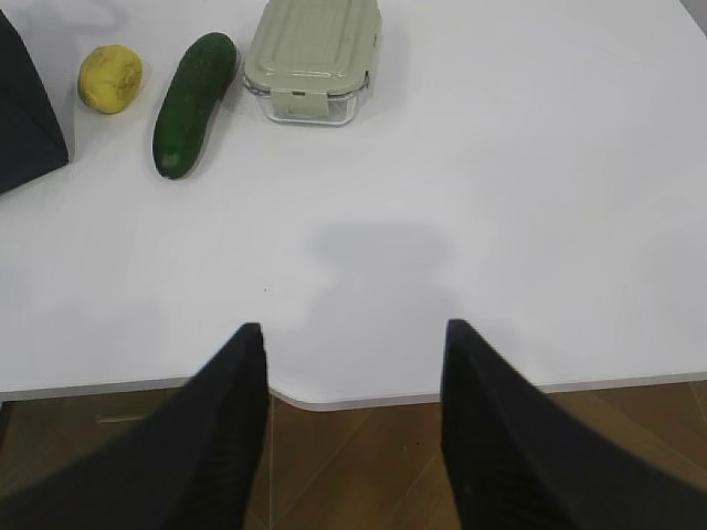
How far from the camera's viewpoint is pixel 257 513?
3.626ft

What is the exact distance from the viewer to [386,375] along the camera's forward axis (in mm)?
353

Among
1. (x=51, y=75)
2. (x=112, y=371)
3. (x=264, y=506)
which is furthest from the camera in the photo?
(x=264, y=506)

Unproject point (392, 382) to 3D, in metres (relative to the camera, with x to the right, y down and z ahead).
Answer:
(0.024, 0.089, 0.351)

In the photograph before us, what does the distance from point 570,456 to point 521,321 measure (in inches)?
12.35

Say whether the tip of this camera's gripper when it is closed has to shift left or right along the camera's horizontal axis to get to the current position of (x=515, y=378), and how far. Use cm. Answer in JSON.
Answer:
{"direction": "right", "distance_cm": 2.9}

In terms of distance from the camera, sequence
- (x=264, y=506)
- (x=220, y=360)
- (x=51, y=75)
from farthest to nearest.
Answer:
(x=264, y=506)
(x=51, y=75)
(x=220, y=360)

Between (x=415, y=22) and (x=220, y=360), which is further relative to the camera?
(x=415, y=22)

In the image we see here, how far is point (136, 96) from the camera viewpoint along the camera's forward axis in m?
0.505

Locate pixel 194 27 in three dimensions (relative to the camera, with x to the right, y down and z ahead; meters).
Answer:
(-0.165, -0.224, 0.560)

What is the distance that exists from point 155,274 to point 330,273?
12.9 cm

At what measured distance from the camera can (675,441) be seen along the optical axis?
44.82 inches

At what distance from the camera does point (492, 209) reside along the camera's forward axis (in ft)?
1.390

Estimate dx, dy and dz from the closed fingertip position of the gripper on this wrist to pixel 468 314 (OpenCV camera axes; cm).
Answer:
(7.9, 2.3, 25.4)

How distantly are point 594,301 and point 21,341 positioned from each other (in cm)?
39.3

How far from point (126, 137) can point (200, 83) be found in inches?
3.19

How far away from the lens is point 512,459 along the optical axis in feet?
0.247

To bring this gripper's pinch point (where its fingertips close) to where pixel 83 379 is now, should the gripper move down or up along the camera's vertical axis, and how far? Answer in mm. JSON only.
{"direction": "down", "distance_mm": 62}

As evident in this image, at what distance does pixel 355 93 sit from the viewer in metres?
0.433

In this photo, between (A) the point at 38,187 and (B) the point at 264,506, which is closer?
(A) the point at 38,187

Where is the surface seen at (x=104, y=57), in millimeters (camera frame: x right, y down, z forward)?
(-216, -161, 470)

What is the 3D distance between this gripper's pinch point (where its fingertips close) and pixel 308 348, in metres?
0.250

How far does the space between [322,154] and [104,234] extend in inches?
7.21

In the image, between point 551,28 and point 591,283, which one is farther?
point 551,28

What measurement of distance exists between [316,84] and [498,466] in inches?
15.08

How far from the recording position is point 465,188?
0.435 metres

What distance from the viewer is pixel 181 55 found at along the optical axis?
1.759 feet
